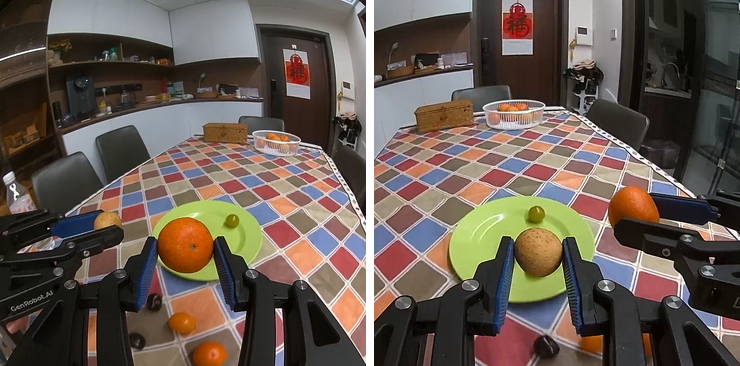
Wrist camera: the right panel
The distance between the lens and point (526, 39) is 206 centimetres.
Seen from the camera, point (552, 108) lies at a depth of 119 centimetres.
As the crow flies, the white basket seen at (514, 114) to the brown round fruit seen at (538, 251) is 80 centimetres.
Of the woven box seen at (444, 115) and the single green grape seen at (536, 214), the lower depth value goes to the single green grape.
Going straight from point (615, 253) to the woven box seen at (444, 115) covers 84 centimetres.
